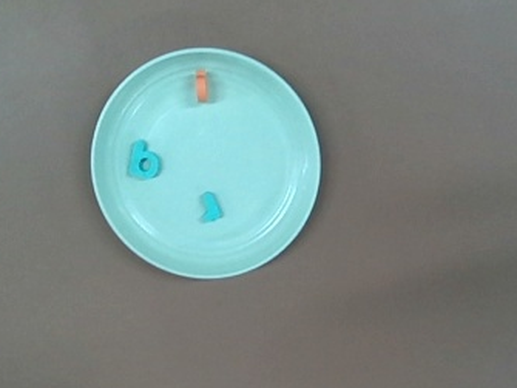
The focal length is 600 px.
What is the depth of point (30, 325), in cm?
57.3
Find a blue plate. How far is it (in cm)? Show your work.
Location: (206, 184)
Edge pixels: (206, 48), (206, 277)
Apparent size = 277 - 48 = 229 px
Physical size ≈ 19.9 cm
Depth = focal length * physical size / apparent size = 600 * 19.9 / 229 = 52.1 cm
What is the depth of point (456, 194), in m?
0.57
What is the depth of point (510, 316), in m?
0.61
